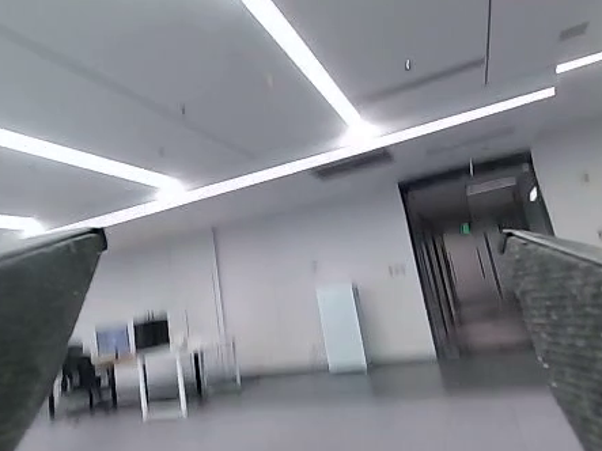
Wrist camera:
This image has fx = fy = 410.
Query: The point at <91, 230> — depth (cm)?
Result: Approximately 9.3 centimetres.
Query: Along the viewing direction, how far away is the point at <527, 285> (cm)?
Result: 8.5 centimetres or so.
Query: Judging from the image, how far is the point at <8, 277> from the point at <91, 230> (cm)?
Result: roughly 2.7 centimetres
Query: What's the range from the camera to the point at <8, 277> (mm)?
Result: It's roughly 66 millimetres from the lens.
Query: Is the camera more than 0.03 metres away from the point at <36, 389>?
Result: Yes.
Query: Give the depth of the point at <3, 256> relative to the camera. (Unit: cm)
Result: Estimated at 6.7 centimetres.
